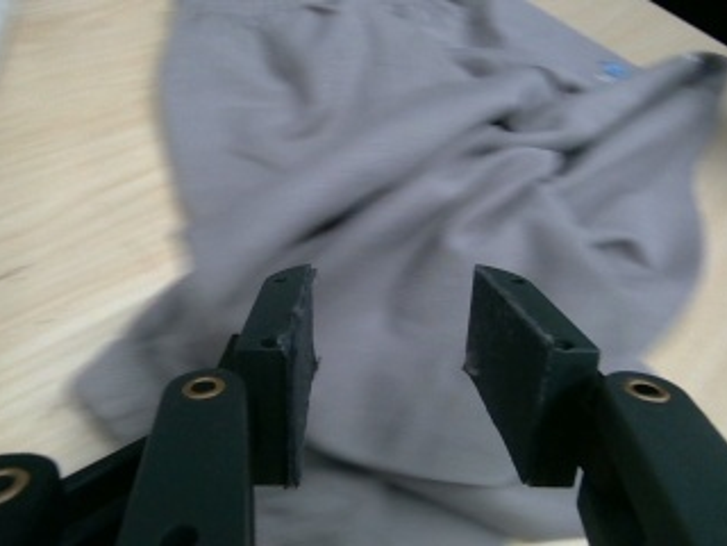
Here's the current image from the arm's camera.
So how far away from us is the spot at pixel [607, 235] in this picture?
26.3 cm

Tell me the distance from the viewpoint to the grey fabric seen at [414, 146].
25.4 cm

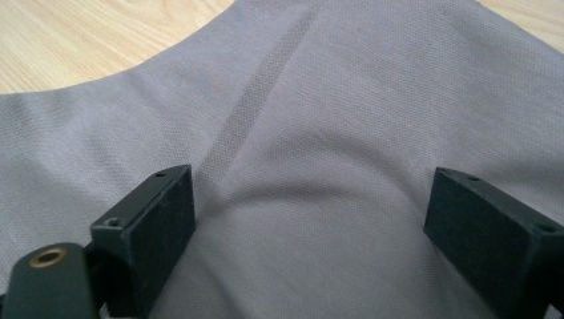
So how far away from us is the grey cloth seen at [319, 133] in this picture?
11.4 cm

Tell me the distance from the viewpoint to the spot at pixel [68, 129].
13.2 cm

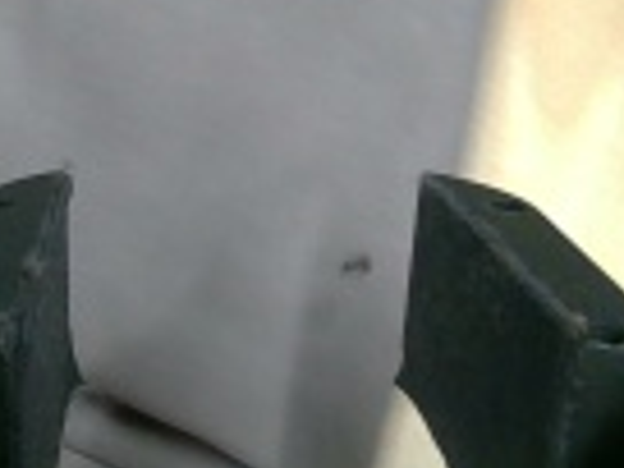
So how far away from us is the spot at pixel [318, 355] in this picture?
15.4 cm

Tell me the distance from the viewpoint to the spot at pixel [539, 360].
8.0 cm

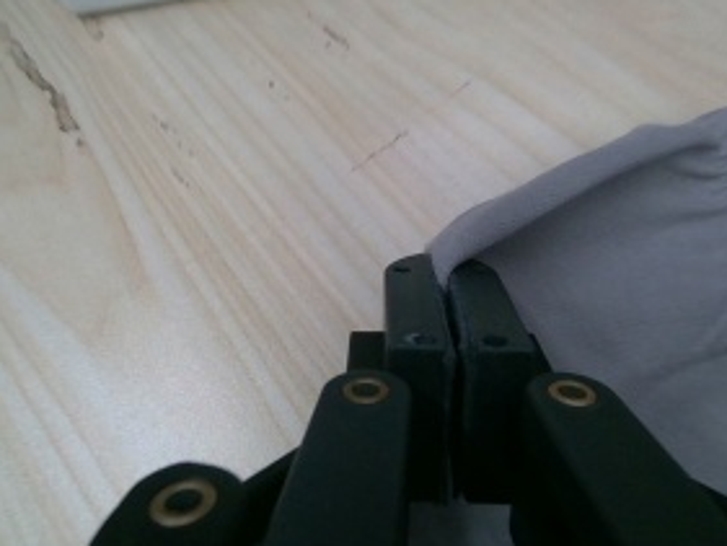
So how far away from us is the table seen at [91, 270] in this picture?
14.9 cm

Tell me the distance from the viewpoint to the spot at pixel [252, 27].
18.1 cm

